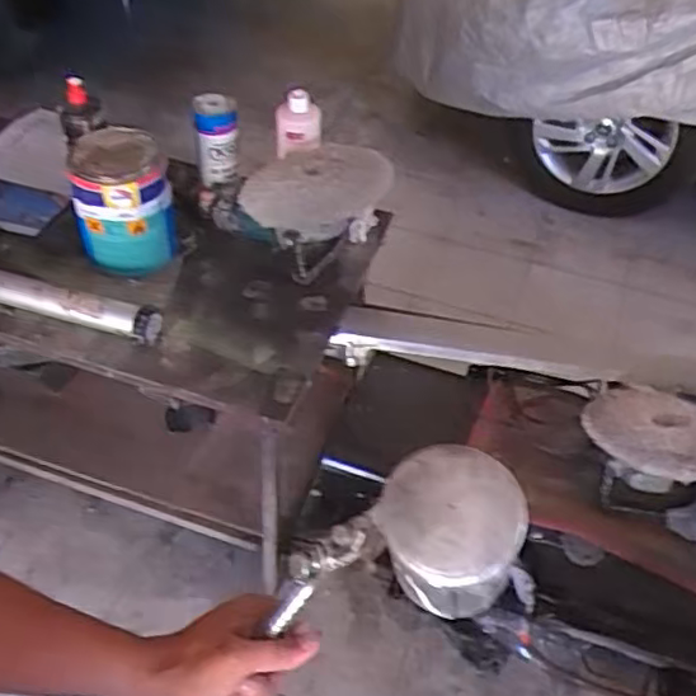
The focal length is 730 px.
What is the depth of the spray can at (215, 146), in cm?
145.5
